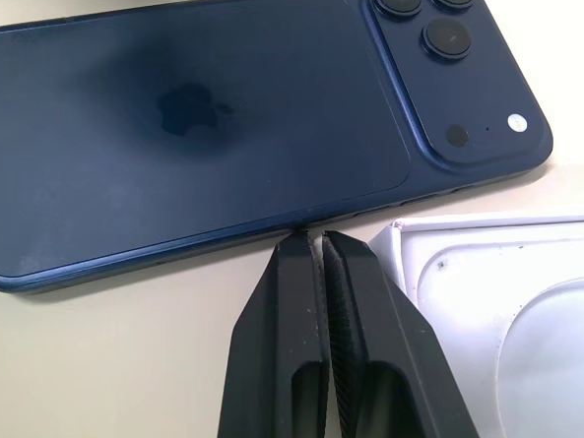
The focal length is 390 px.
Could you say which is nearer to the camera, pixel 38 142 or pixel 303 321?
pixel 303 321

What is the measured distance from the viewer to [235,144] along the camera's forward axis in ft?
0.322

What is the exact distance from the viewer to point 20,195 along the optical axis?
0.289 feet

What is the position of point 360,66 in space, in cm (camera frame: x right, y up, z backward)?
(2.0, 4.4, -11.2)

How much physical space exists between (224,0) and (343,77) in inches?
1.61

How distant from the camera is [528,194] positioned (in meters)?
0.113

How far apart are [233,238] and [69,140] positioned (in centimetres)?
4.7

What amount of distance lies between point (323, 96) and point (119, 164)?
0.184 feet

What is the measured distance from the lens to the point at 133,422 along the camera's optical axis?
0.086 metres

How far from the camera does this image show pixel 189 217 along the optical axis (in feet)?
0.302

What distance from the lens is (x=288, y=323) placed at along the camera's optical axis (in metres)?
0.061

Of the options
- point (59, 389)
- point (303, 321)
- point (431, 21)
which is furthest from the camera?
point (431, 21)

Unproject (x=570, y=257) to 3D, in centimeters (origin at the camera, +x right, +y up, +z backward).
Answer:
(7.0, -1.0, -9.8)

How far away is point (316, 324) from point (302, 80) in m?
0.071

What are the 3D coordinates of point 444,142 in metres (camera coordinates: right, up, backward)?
(0.042, 0.021, -0.106)

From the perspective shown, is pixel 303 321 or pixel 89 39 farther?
pixel 89 39

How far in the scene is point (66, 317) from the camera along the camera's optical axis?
8.8 cm

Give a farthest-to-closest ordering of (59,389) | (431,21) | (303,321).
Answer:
(431,21) → (59,389) → (303,321)

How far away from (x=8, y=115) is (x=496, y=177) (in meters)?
0.128

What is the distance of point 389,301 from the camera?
67 mm

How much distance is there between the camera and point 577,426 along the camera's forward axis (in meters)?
0.092
